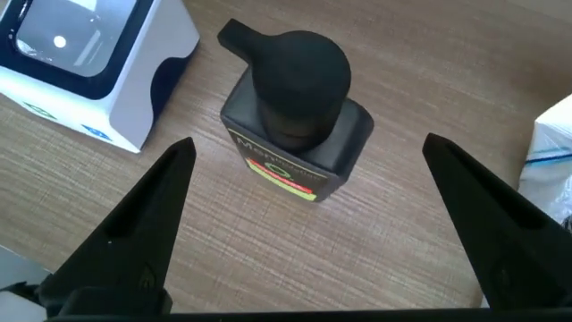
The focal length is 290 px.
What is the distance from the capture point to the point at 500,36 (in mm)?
253

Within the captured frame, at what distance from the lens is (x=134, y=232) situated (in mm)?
77

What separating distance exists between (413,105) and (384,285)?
140mm

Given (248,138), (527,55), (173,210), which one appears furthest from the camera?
(527,55)

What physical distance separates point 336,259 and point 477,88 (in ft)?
0.60

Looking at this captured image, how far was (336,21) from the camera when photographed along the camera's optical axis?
255mm

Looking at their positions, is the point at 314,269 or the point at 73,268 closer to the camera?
the point at 73,268

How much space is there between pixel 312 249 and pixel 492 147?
0.532 ft

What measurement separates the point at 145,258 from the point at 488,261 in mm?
93

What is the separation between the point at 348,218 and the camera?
214mm

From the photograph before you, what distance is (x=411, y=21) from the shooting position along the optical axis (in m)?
0.26

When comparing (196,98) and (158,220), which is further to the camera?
(196,98)

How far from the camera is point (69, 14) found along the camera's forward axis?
0.599ft

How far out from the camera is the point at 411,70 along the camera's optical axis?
24.4 centimetres

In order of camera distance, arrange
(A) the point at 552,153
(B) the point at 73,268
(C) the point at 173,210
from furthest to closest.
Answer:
(A) the point at 552,153, (C) the point at 173,210, (B) the point at 73,268

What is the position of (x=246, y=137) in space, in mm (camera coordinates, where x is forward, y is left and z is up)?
(127, 17, 10)

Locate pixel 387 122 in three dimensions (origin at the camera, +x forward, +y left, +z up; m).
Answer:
(0.232, -0.081, 0.030)

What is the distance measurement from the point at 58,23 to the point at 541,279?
256 mm

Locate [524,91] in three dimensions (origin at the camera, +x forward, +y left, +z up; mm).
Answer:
(240, -197, 57)

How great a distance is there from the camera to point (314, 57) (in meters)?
0.09

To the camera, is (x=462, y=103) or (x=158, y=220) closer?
(x=158, y=220)

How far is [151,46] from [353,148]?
0.496ft

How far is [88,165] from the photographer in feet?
0.72
